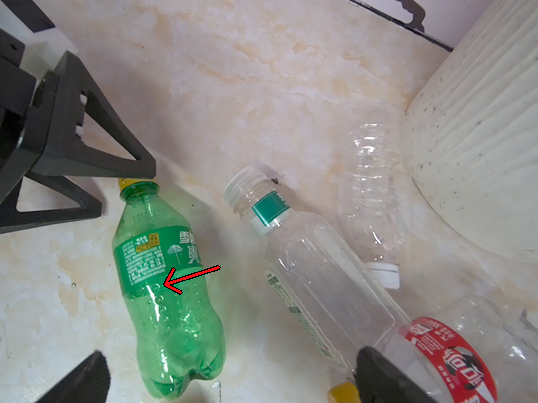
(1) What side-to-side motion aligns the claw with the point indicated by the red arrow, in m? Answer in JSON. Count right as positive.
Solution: {"right_m": -0.042}
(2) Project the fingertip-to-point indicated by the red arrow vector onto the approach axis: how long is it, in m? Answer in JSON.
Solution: {"estimate_m": 0.070}
